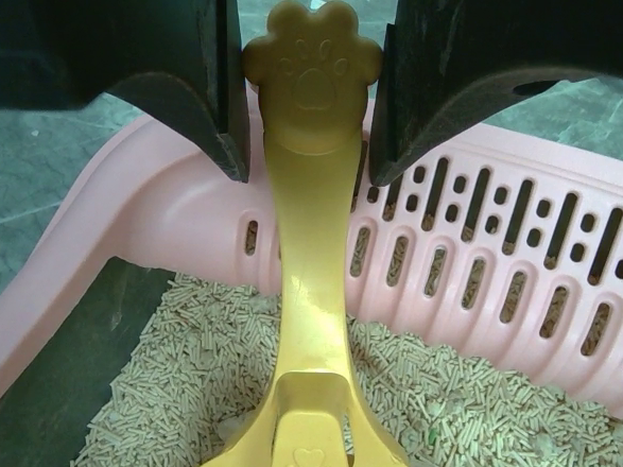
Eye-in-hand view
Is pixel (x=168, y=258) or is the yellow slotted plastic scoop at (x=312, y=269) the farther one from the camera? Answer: pixel (x=168, y=258)
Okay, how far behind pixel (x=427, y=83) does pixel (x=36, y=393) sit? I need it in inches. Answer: around 2.9 inches
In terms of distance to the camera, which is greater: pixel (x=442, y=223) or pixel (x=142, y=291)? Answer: pixel (x=142, y=291)
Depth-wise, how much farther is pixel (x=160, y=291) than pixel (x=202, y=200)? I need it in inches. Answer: around 1.9 inches
